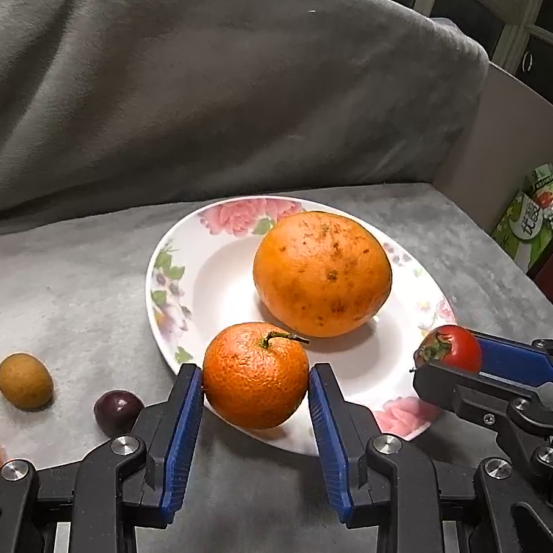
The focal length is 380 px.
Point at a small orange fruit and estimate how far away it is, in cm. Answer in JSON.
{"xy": [255, 366], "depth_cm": 11.1}
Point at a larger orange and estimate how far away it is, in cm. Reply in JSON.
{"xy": [322, 272], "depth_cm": 17.4}
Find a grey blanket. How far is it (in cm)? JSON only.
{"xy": [4, 83], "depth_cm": 15.3}
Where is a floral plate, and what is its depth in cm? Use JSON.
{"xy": [200, 289], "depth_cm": 20.3}
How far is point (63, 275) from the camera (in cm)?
20.4
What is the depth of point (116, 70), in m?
0.185
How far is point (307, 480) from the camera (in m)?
0.151
